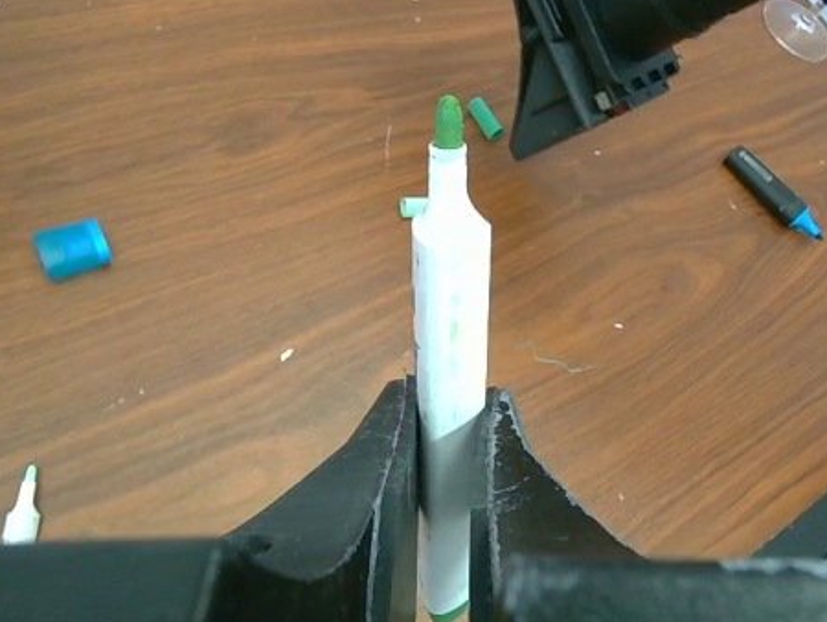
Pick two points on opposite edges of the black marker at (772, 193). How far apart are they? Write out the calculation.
True size ≈ 9.7 cm
Opposite edges: (731, 152), (817, 238)
Size in pixels = √((817 - 731)² + (238 - 152)²) = 122 px
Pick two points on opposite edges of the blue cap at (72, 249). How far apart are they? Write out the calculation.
True size ≈ 2.5 cm
Opposite edges: (65, 224), (80, 272)
Size in pixels = √((80 - 65)² + (272 - 224)²) = 50 px
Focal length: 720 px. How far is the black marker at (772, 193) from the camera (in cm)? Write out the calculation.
Distance from the camera = focal length · true size / size in pixels = 720 · 9.7 / 122 = 57.2 cm
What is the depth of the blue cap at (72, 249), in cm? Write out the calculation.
Distance from the camera = focal length · true size / size in pixels = 720 · 2.5 / 50 = 36.0 cm
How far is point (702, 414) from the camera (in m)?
0.47
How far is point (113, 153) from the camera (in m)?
0.40
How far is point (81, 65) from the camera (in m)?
0.42
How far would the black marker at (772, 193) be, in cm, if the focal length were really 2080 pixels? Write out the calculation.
Distance from the camera = focal length · true size / size in pixels = 2080 · 9.7 / 122 = 165.4 cm
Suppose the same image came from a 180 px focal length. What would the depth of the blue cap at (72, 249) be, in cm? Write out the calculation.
Distance from the camera = focal length · true size / size in pixels = 180 · 2.5 / 50 = 9.0 cm
